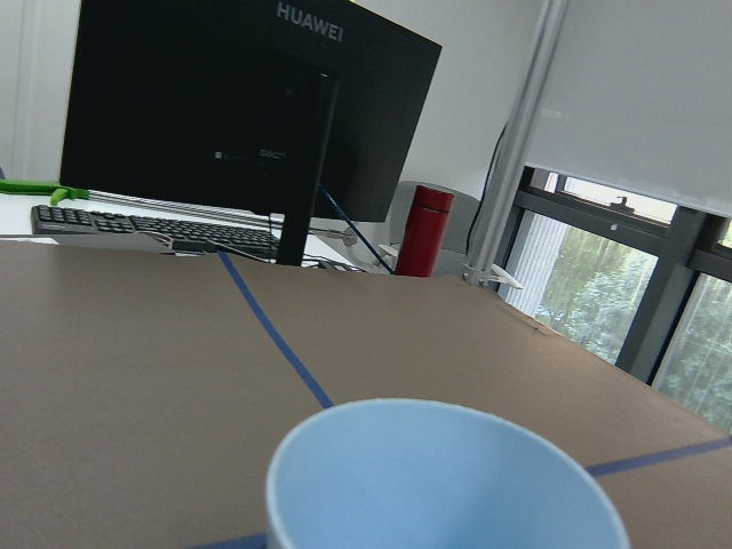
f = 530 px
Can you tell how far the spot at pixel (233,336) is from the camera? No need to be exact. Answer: 17 inches.
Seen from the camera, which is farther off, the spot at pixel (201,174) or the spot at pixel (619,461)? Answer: The spot at pixel (201,174).
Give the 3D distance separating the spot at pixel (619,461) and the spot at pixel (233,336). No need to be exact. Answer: 13 inches.
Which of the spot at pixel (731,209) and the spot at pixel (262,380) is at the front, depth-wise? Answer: The spot at pixel (262,380).
